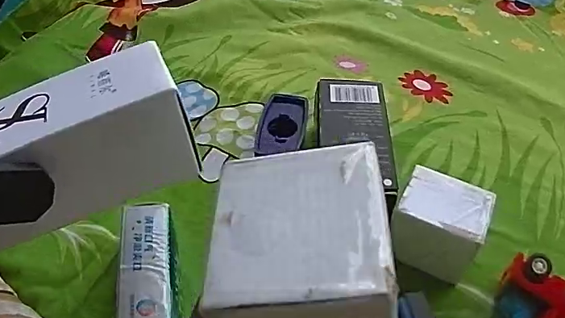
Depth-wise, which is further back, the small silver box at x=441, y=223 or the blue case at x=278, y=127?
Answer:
blue case
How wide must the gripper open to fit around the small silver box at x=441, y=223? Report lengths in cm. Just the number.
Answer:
4.4
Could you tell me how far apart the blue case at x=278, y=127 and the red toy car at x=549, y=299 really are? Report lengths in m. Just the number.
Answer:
0.176
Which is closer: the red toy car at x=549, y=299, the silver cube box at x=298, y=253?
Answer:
silver cube box
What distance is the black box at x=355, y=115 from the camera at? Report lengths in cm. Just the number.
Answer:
27.0
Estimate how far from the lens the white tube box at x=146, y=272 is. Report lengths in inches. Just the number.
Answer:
8.3
